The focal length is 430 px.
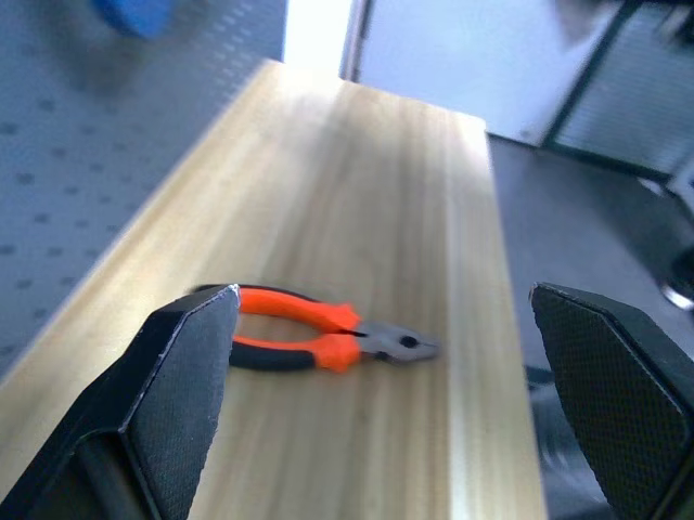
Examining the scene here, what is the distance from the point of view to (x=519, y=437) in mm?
251

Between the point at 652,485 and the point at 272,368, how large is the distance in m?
0.20

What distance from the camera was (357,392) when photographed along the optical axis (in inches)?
9.78

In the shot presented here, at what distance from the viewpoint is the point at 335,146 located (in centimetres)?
42.3

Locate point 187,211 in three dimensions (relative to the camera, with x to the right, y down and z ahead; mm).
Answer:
(-118, -37, 317)

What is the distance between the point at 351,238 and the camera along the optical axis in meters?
0.34

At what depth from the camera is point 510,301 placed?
0.33m

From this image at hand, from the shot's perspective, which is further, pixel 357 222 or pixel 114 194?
pixel 357 222

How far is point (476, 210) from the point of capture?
15.87 inches

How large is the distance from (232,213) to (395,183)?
6.23 inches

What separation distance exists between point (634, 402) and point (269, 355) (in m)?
0.19

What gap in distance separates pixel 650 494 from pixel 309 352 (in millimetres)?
192

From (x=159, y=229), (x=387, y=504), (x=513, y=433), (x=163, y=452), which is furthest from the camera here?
(x=159, y=229)

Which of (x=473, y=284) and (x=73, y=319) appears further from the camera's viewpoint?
(x=473, y=284)

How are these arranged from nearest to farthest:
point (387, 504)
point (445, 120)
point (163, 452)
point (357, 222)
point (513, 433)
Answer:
1. point (163, 452)
2. point (387, 504)
3. point (513, 433)
4. point (357, 222)
5. point (445, 120)

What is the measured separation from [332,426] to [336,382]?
1.02 inches

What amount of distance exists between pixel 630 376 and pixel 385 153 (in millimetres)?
392

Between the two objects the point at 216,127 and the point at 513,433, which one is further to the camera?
the point at 216,127

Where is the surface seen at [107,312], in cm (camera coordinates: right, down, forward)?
(-13.9, 3.0, 24.8)

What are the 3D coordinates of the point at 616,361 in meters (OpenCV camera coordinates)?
(0.045, 0.017, 0.071)

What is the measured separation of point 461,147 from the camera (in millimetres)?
483

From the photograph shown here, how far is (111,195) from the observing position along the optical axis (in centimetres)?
26.8

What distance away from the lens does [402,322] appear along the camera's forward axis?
29.1 centimetres
